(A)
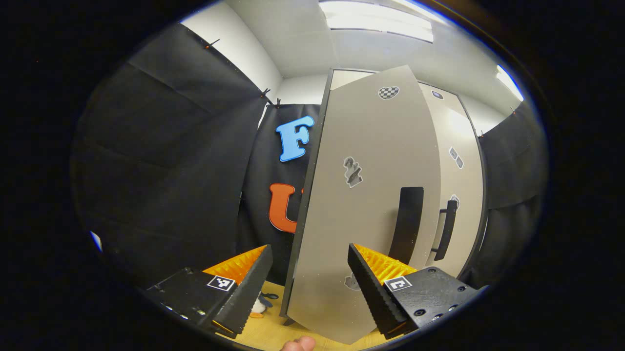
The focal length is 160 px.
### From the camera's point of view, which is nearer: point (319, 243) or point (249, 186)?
Point (319, 243).

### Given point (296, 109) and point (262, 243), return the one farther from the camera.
Point (296, 109).

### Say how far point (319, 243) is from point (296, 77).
214.9 cm.

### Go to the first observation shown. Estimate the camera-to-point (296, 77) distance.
165.6 cm.

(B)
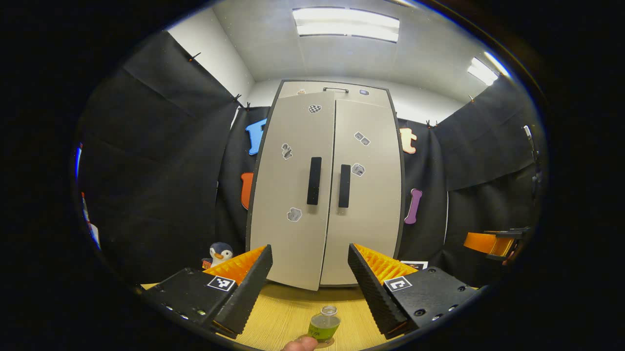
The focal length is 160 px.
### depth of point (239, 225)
91.7 cm.

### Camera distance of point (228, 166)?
99.2 cm.

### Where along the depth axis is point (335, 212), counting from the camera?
42.2 cm.

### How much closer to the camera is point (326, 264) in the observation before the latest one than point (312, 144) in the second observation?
20.7 cm.

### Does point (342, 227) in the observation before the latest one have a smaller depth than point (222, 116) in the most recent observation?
Yes.

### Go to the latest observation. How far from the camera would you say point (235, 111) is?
108.5 cm.

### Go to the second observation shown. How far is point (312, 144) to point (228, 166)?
79.6 cm.

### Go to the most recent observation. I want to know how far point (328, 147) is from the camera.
45.4 cm.

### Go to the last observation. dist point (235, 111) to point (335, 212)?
122.1 cm.

